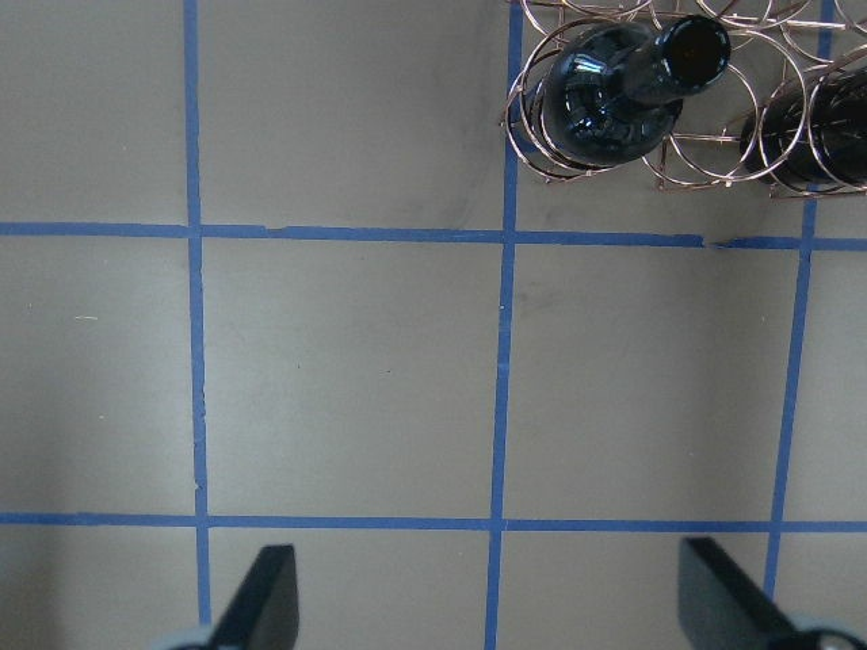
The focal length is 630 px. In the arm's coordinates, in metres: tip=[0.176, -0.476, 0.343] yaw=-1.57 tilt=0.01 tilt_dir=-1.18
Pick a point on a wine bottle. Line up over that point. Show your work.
Wine bottle: pixel (612, 91)
Going straight down, the gripper lands at: (447, 359)
Offset right in the image ~ 0.074 m
Offset up in the image ~ 0.154 m
Image right, in the arm's axes = (cos(yaw), sin(yaw)) = (cos(-1.57), sin(-1.57)) = (0.001, -1.000)
Image up, in the arm's axes = (-sin(yaw), cos(yaw)) = (1.000, 0.001)
Move = offset right * image right + offset up * image up = 0.074 * (0.001, -1.000) + 0.154 * (1.000, 0.001) = (0.154, -0.074) m
New position = tip + move = (0.176, -0.476) + (0.154, -0.074) = (0.330, -0.550) m
Distance to move = sqrt(0.154**2 + (-0.074)**2) = 0.171 m
Lined up before the move (within 0.02 m)? 0.171 >= 0.02, so no
